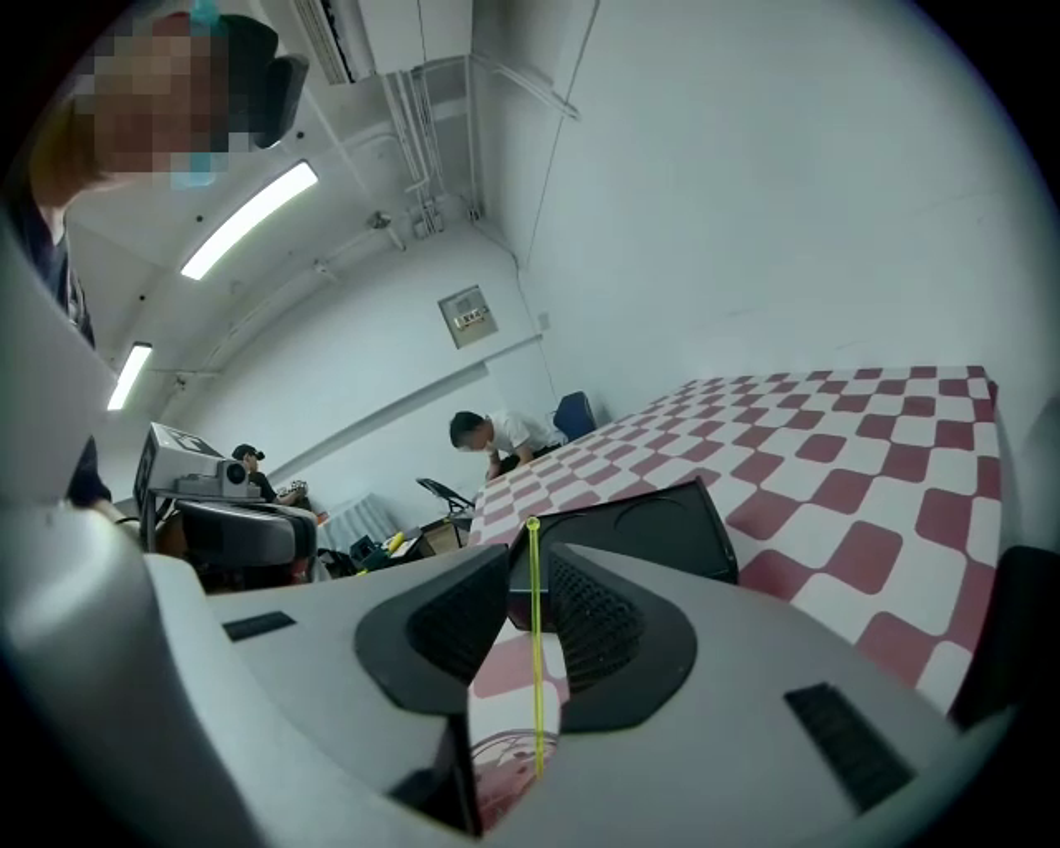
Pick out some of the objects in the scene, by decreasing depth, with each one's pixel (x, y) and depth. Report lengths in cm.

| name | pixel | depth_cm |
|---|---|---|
| blue chair | [573, 418] | 205.5 |
| black folding chair | [461, 509] | 179.7 |
| black plastic tray | [679, 527] | 22.6 |

